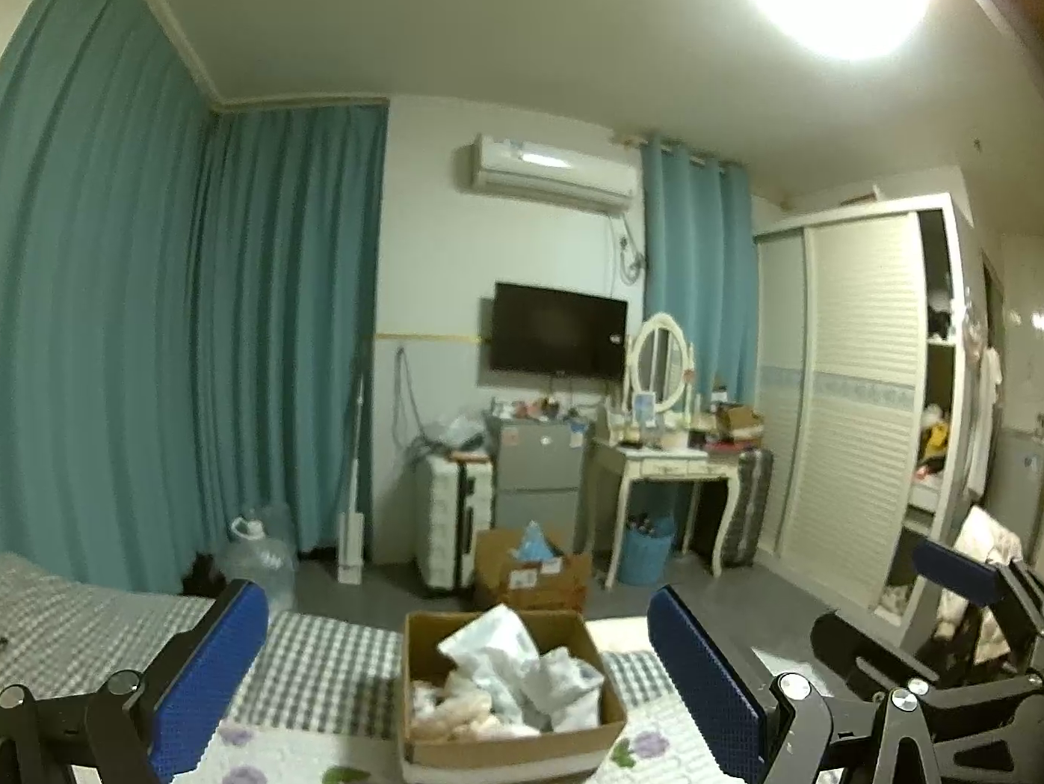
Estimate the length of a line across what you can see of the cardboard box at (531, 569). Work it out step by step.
Real size ≈ 47.9 cm
Endpoints: (474, 568), (591, 571)
Apparent size = √((591 − 474)² + (571 − 568)²) = 117 px
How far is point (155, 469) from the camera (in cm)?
159.9
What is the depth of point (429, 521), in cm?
194.7
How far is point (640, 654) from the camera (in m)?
0.591
